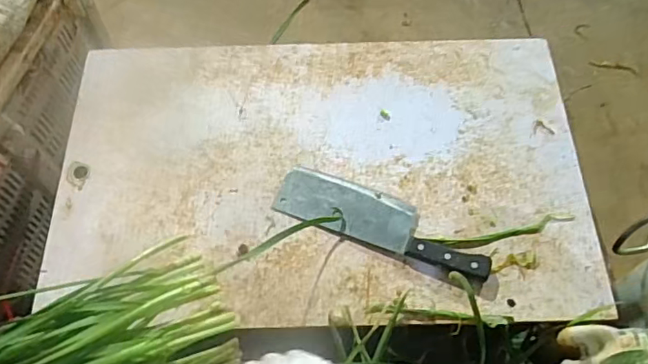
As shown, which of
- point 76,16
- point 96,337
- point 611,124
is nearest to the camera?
point 96,337

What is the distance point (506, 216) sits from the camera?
25.80 inches

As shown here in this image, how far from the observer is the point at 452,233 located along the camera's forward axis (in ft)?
2.130

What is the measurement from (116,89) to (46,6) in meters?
0.155

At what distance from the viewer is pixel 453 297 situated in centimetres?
61.4

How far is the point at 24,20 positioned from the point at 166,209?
13.34 inches

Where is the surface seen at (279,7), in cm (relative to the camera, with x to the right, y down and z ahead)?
(-10.3, -40.5, 124.3)

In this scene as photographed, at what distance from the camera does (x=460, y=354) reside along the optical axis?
683 mm

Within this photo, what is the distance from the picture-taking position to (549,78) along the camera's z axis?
0.733 m

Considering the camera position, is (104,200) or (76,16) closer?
(104,200)

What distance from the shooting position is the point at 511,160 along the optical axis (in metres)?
0.690

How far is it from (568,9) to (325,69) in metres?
0.705

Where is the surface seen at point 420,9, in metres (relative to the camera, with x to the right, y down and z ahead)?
(0.217, -0.388, 1.205)

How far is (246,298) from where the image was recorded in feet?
2.039

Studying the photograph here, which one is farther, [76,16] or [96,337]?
[76,16]

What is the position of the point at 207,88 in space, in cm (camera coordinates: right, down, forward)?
(-16.5, -13.2, 75.4)

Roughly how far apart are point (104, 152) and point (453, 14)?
2.711 feet

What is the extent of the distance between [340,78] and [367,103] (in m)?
0.055

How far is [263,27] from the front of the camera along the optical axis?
122.4 centimetres

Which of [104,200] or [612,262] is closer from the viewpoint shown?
[104,200]

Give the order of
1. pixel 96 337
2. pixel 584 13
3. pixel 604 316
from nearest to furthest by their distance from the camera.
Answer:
pixel 96 337, pixel 604 316, pixel 584 13

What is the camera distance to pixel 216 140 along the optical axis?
28.21 inches

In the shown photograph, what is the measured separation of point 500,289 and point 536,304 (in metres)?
0.042
